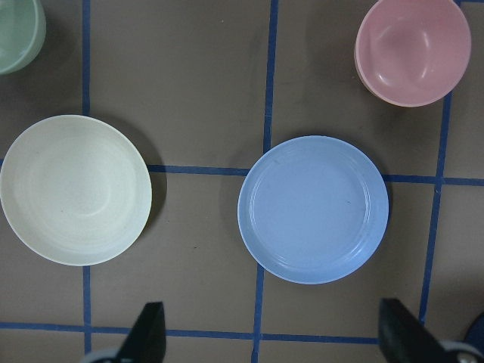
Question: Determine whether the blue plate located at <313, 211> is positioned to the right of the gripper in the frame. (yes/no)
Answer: Yes.

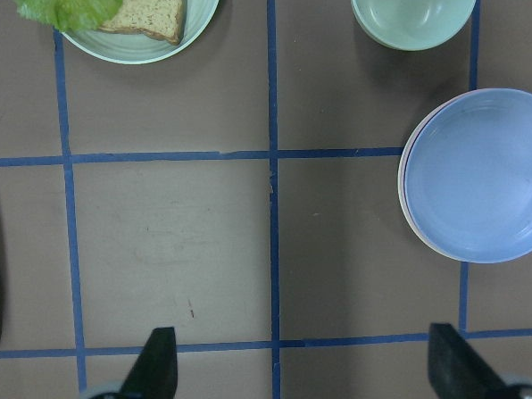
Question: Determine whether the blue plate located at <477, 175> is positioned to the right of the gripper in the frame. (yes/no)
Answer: Yes.

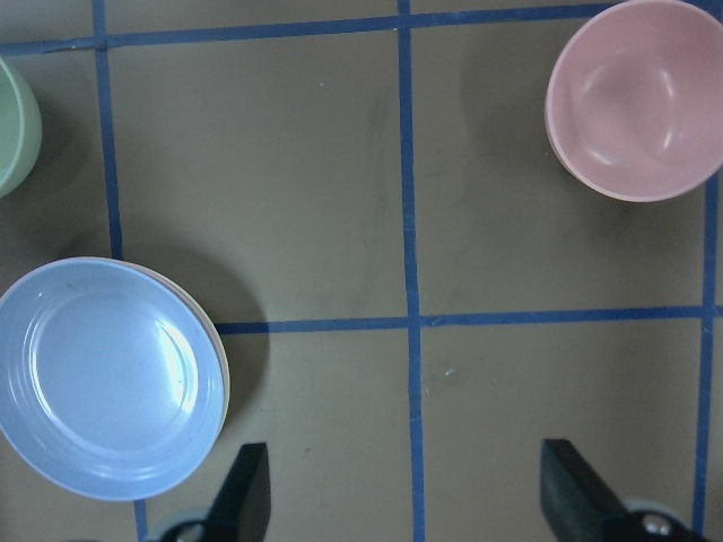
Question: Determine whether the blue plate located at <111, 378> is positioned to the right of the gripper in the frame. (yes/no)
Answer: No.

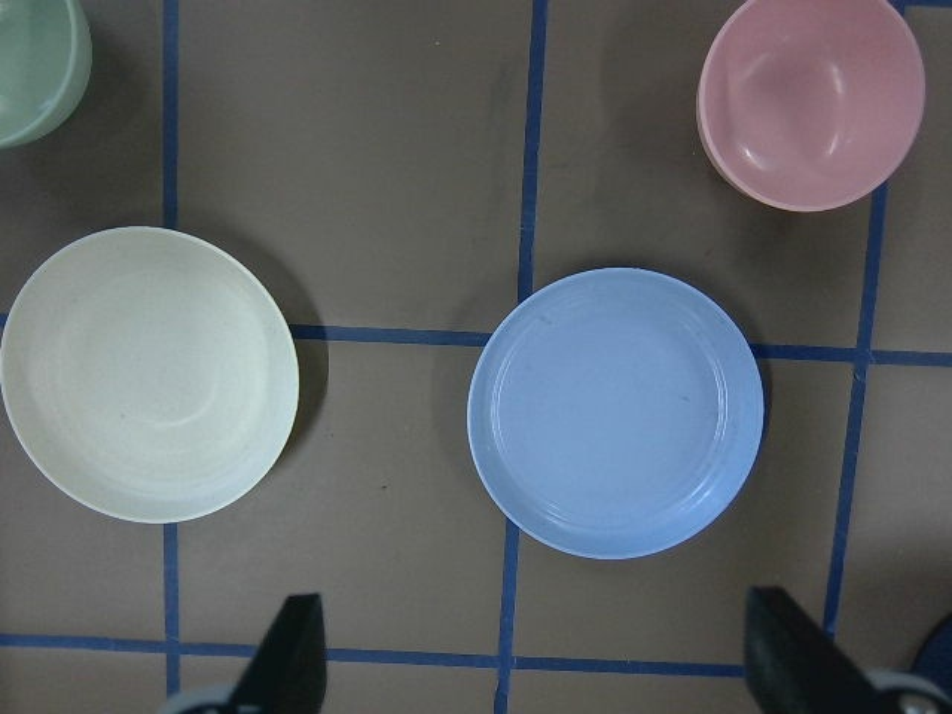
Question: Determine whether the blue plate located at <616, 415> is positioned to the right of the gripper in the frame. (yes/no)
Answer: Yes.

